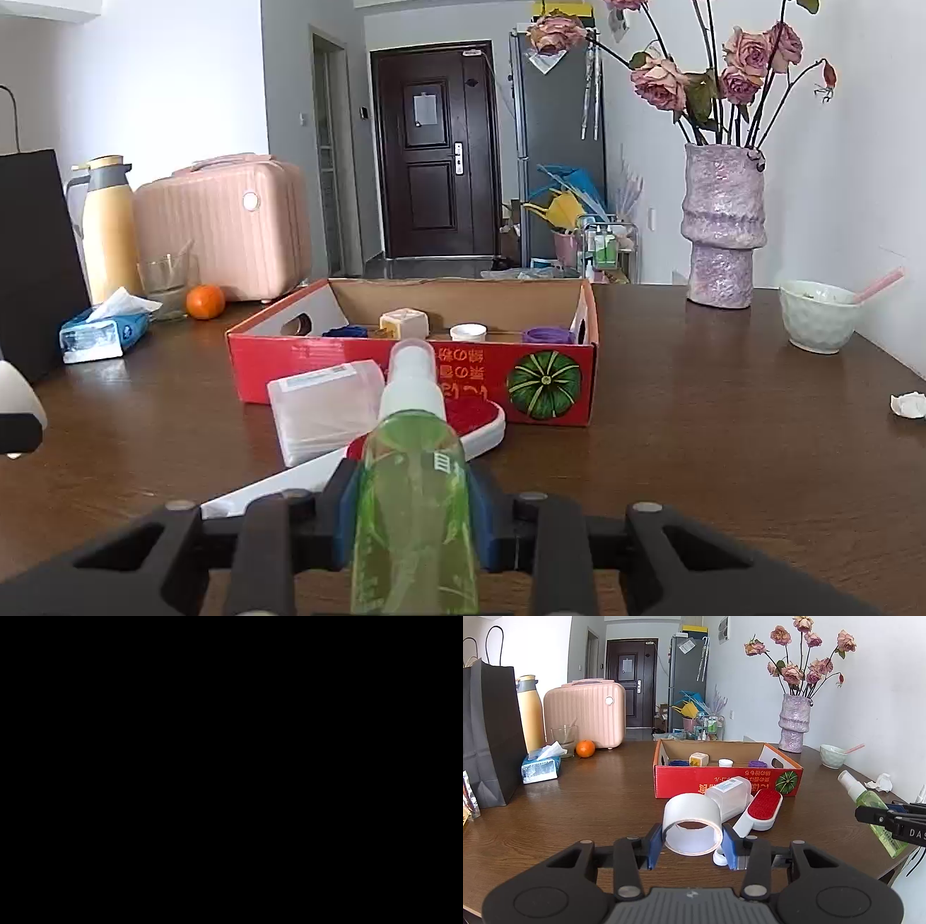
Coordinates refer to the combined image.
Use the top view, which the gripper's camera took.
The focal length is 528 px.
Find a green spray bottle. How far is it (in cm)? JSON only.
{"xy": [415, 494], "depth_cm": 11.4}
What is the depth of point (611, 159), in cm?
276.6
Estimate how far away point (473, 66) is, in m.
4.380
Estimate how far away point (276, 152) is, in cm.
293.8
